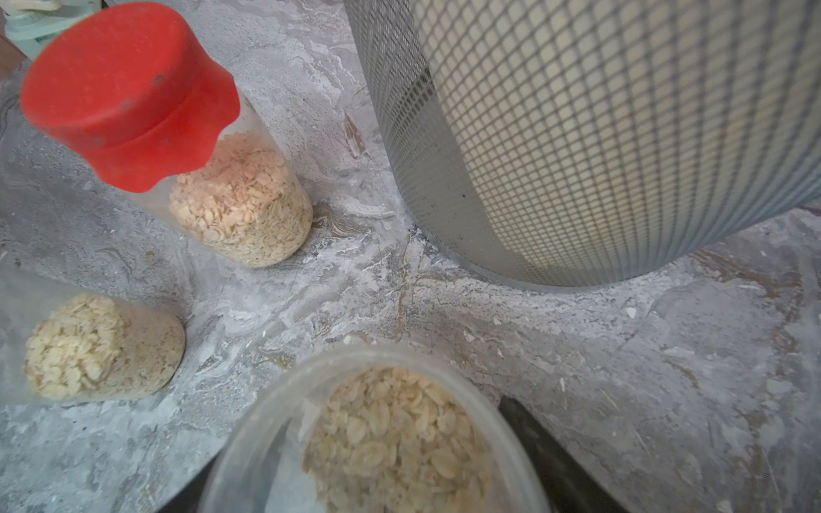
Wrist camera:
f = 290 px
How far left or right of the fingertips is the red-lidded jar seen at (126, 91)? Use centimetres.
Left: 9.5 centimeters
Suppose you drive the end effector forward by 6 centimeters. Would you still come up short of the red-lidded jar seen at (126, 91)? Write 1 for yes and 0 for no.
0
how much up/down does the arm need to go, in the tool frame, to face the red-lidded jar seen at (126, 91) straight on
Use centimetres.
Up: 9.0 centimeters
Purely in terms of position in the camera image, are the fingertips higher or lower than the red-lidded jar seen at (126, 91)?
Lower
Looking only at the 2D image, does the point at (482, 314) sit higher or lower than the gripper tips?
Higher
